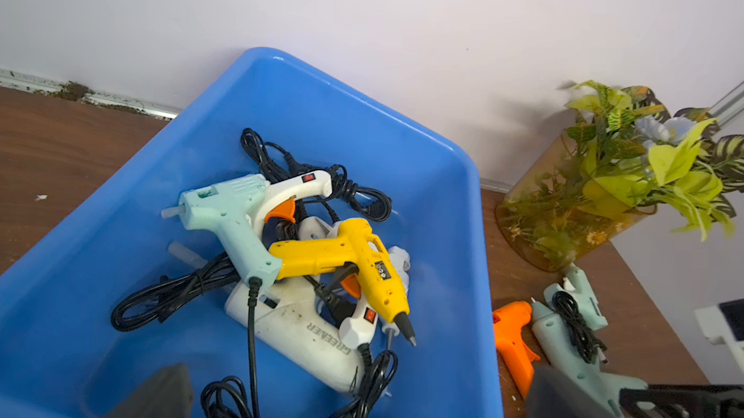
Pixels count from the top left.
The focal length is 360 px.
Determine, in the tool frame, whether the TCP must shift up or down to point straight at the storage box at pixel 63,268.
Down.
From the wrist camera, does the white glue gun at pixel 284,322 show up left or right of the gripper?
Left.
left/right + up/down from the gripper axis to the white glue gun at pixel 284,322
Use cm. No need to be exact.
Left: 6 centimeters, then down: 16 centimeters.
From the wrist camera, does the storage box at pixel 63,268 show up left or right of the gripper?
Left.
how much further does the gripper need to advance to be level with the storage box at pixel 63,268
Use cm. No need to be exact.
9 centimeters.
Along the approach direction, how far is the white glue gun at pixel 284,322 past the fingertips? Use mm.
157 millimeters.
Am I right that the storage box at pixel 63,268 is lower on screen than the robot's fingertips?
No.
